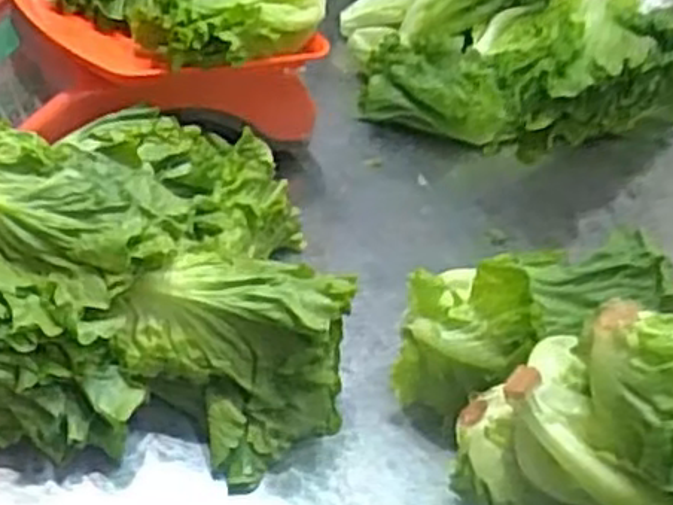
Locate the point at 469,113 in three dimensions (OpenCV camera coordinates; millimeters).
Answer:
(118, -129, 933)

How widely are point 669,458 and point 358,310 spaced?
30.2cm

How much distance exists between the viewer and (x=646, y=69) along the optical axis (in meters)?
0.79

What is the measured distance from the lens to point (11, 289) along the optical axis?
551 millimetres

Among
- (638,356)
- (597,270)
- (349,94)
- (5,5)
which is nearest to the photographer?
(638,356)

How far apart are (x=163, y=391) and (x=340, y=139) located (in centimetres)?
42.1

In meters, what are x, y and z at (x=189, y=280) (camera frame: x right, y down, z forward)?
(-0.092, 0.018, 0.585)

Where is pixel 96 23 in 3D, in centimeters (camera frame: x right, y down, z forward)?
(-20.1, -19.4, 77.2)

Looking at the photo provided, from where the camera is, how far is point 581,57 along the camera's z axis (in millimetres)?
793

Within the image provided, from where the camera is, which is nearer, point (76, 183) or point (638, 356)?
point (638, 356)

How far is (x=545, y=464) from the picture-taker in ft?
1.79

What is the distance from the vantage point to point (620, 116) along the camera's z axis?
803 millimetres

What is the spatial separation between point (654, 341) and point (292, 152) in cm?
45.5

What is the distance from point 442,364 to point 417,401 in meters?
0.03

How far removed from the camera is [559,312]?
65.3cm

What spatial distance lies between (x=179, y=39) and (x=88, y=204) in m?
0.17

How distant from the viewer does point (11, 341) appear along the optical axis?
0.52 metres

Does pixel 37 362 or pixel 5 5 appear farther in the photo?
pixel 5 5

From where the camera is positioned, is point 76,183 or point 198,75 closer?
point 76,183

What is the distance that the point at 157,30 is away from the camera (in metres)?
0.72

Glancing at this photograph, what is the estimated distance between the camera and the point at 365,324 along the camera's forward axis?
72.9 centimetres

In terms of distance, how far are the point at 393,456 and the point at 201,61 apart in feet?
1.04

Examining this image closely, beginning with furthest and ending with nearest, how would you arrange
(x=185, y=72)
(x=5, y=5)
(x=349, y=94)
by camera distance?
(x=349, y=94), (x=5, y=5), (x=185, y=72)
